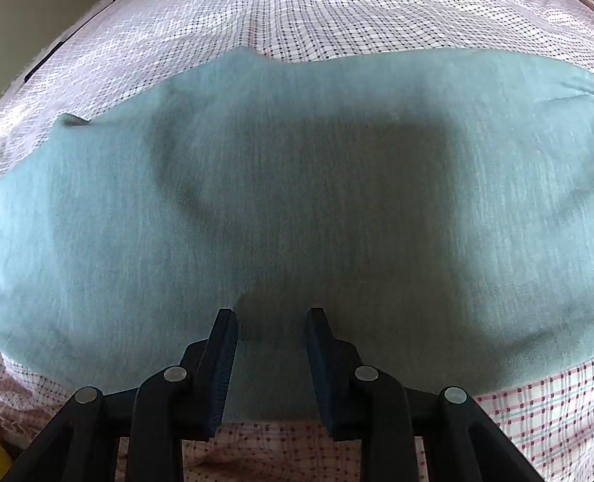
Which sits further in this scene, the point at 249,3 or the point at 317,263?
the point at 249,3

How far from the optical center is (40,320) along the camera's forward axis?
14.3 cm

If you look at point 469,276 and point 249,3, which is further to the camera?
point 249,3

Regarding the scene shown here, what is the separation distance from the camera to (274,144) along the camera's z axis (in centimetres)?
14.6

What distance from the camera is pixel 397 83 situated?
0.143 metres

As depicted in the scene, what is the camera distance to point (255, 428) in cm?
11.2

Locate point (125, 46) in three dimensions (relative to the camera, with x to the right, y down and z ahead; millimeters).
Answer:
(-211, -248, 271)

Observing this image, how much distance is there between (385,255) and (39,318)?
221 mm

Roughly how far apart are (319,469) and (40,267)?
21.5 cm

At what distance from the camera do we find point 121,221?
0.484 feet

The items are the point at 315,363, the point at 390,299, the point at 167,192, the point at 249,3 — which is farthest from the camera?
the point at 249,3

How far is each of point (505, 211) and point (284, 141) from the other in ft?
0.377

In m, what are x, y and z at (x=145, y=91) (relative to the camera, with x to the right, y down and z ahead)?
(-0.107, -0.109, 0.175)

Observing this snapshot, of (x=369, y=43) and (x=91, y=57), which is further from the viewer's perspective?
(x=91, y=57)

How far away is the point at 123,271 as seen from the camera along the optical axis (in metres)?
0.140

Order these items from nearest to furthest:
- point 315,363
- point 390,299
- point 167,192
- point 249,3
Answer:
point 315,363 → point 390,299 → point 167,192 → point 249,3

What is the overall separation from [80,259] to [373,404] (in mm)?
173

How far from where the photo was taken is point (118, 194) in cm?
15.2

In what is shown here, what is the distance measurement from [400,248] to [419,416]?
0.232 ft

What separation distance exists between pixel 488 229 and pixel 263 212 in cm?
10.5

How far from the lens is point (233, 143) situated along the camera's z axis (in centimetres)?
15.1

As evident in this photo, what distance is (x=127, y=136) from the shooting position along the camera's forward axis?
0.162m

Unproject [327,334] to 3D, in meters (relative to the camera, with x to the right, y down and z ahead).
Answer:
(0.011, 0.032, 0.099)
